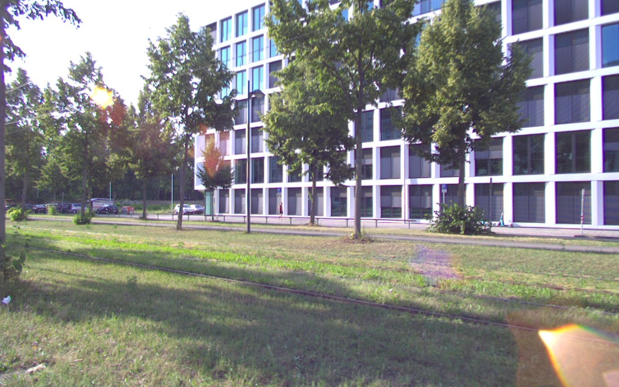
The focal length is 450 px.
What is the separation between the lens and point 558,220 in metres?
33.1

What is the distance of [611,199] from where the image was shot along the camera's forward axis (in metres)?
31.4

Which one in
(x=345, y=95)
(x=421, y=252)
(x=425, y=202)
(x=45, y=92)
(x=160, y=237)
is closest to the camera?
(x=421, y=252)

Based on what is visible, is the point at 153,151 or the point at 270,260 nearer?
the point at 270,260

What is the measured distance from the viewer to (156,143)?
4206 cm

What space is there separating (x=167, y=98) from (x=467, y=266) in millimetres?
15634

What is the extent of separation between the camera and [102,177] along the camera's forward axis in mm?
46868

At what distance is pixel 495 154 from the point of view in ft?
117

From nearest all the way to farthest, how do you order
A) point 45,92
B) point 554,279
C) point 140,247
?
point 554,279, point 140,247, point 45,92

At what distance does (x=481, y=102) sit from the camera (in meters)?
22.9

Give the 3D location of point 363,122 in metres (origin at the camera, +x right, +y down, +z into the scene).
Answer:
(1.84, -2.42, 15.82)

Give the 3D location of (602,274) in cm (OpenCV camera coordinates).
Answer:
(564, 152, 927)

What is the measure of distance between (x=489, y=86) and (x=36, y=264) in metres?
22.7

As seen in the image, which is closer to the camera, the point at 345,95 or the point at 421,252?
the point at 421,252

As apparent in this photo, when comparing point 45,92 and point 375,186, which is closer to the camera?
point 45,92

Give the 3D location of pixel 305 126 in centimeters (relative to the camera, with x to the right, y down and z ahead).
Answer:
(-18, -250, 1703)

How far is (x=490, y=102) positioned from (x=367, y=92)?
32.0ft

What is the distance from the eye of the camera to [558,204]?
33136mm

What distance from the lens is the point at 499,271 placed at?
943cm

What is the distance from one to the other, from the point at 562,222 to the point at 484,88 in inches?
605

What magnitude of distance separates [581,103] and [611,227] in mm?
8363

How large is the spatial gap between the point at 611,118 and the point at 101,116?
32750 mm

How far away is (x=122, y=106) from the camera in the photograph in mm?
26566
